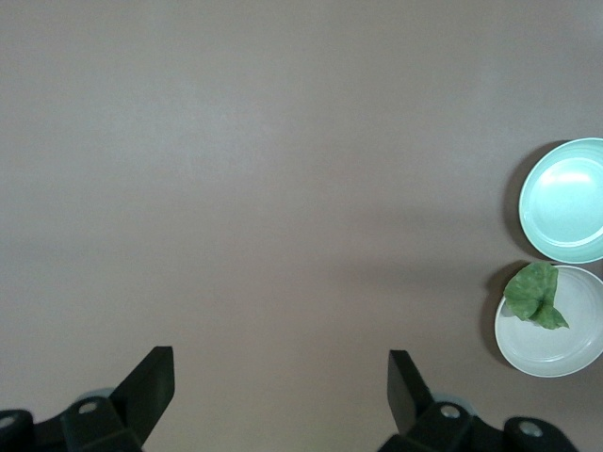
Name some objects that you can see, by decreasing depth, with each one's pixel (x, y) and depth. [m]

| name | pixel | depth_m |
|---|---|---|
| white plate | [536, 350] | 0.629 |
| turquoise bowl | [561, 199] | 0.589 |
| green leaf | [530, 294] | 0.579 |

